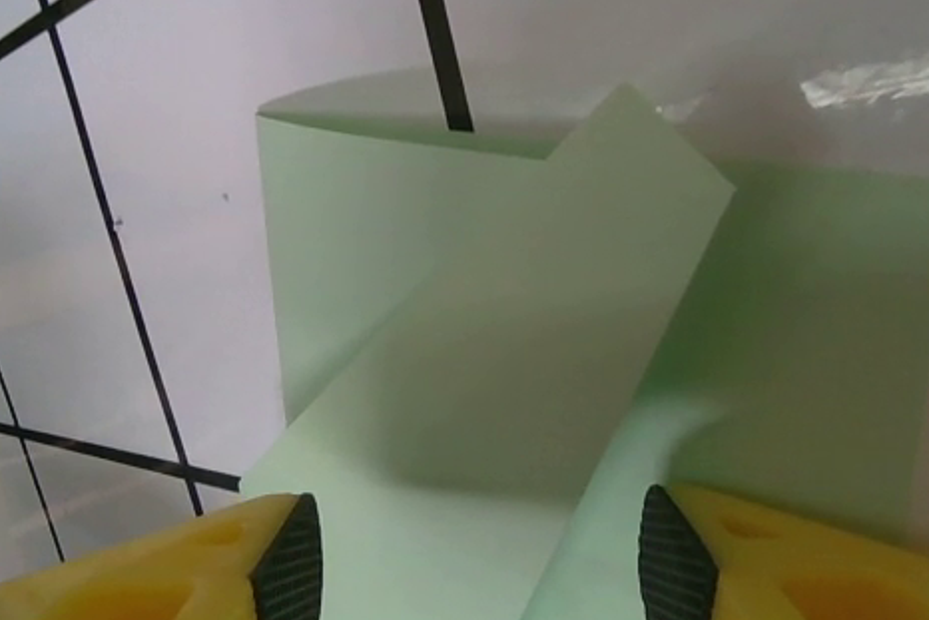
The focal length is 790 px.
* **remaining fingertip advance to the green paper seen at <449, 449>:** 1.2 cm.
